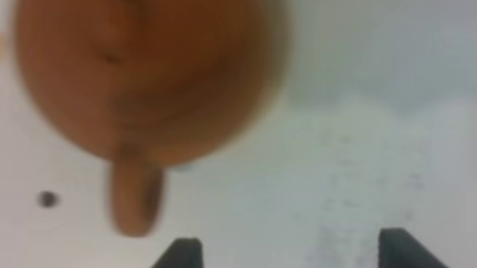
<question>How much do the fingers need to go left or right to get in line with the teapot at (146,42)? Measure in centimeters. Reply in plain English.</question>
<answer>The TCP must translate sideways to align with the teapot at (146,42), by 5 cm to the left.</answer>
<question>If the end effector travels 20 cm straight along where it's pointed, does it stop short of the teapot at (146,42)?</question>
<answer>No</answer>
